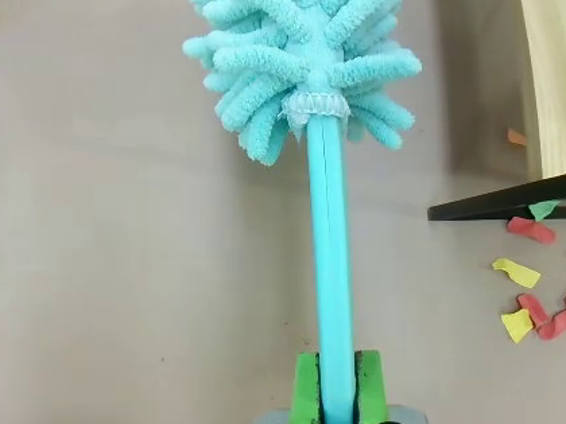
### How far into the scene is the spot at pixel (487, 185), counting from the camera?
Close to 38.9 cm.

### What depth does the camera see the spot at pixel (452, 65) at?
Roughly 39.3 cm.

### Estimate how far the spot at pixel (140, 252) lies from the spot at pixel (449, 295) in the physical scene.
approx 25.2 cm

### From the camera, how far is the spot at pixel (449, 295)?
It's 38.0 cm away.

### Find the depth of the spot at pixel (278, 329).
The depth is 37.2 cm.

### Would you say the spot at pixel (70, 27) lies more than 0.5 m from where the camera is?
No.

